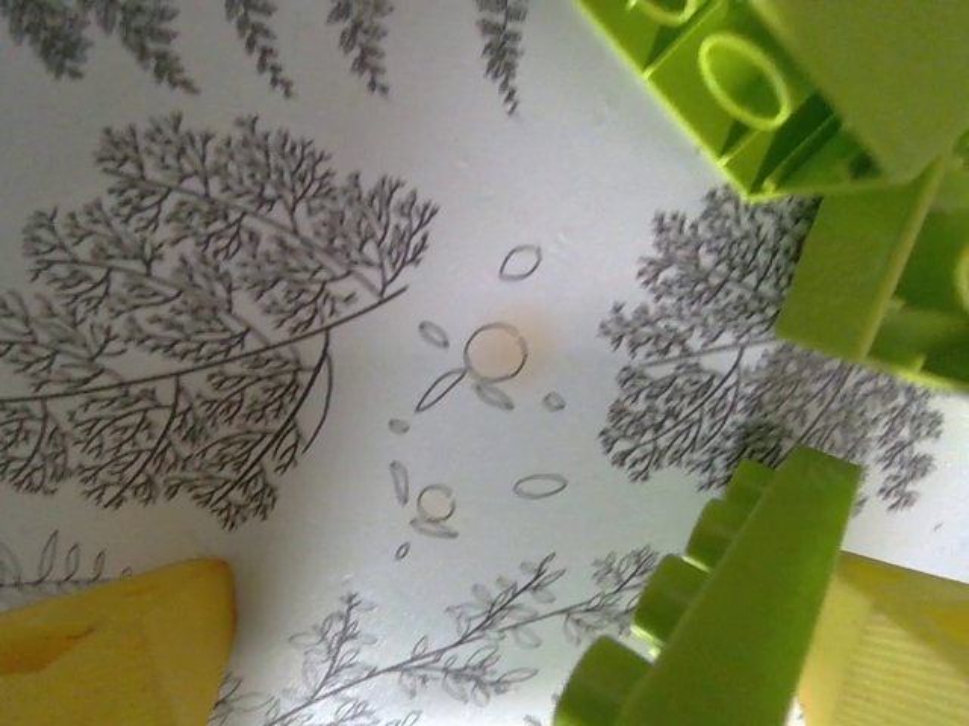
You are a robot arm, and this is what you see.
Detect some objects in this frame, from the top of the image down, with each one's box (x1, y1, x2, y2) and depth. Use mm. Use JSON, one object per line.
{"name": "green toy building block", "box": [578, 0, 969, 198], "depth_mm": 64}
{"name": "green toy building block", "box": [777, 141, 969, 390], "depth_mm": 72}

